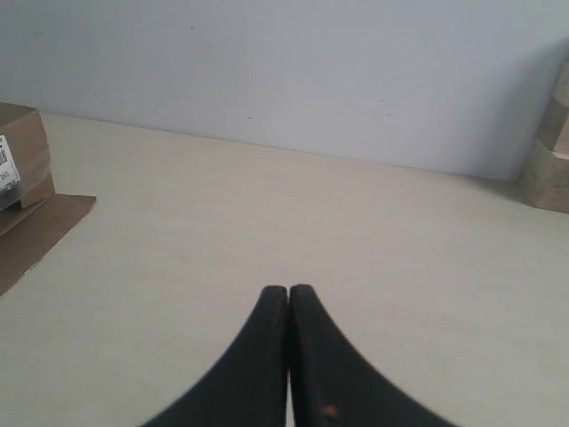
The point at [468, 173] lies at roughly 66.9 centimeters from the camera.
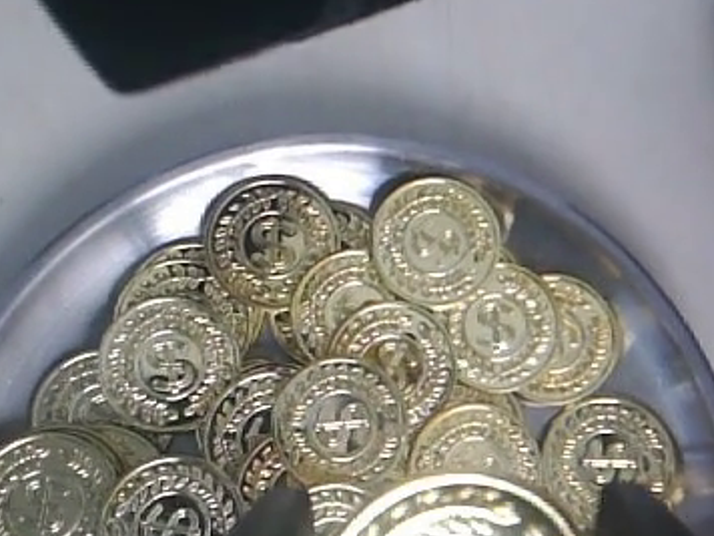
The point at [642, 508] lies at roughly 10.6 centimeters from the camera.
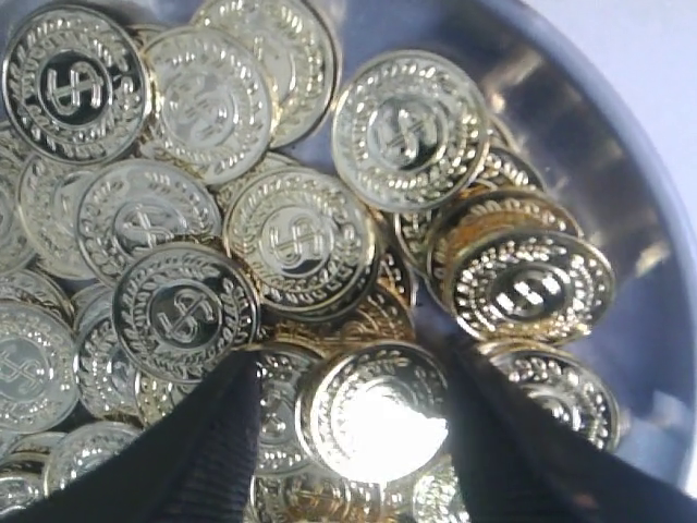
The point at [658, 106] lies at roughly 11.4 centimeters from the camera.
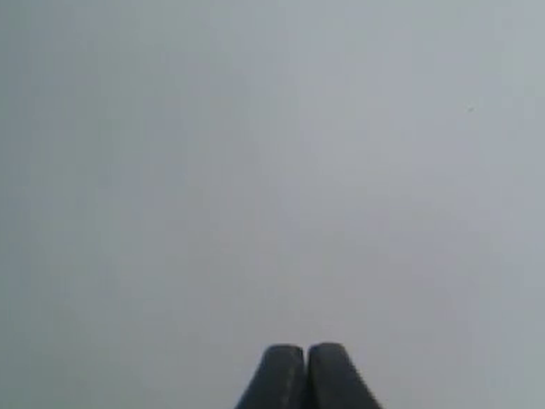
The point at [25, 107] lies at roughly 91.8 centimeters from the camera.
